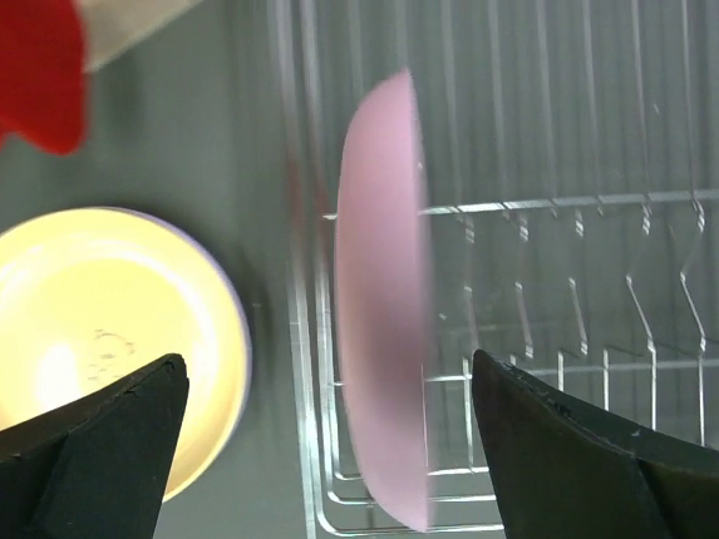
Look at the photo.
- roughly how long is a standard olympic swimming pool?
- 50 metres
- What's the along-axis gap between the gripper tips and the pink plate at <382, 301>?
- Approximately 1.5 centimetres.
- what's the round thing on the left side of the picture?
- it's a yellow plate.
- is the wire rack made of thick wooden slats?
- no, the rack is made of thin metal wires.
- The pink plate at <382, 301> sits on which side of the fingers, left or right?
- My answer: right.
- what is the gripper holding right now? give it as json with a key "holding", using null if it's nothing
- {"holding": null}
